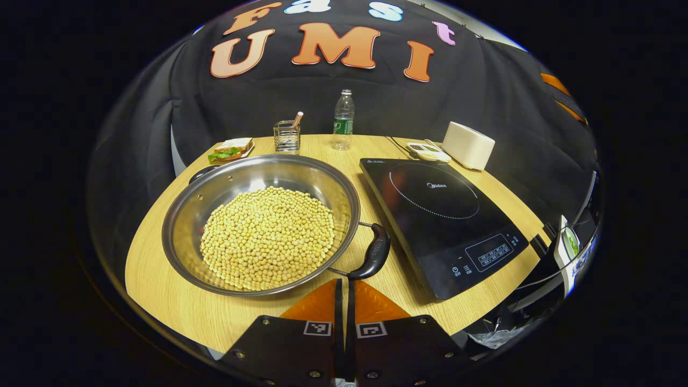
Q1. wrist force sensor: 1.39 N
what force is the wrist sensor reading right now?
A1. the wrist force sensor reads 1.39 N.

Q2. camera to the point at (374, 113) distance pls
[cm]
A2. 71.4 centimetres

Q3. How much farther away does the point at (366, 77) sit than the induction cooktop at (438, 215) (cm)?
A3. 34.7 centimetres

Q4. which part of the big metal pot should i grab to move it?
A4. handle

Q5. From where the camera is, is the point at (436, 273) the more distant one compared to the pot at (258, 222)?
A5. No

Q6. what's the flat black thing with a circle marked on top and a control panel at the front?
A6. cooktop

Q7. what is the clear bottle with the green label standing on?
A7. the wooden table

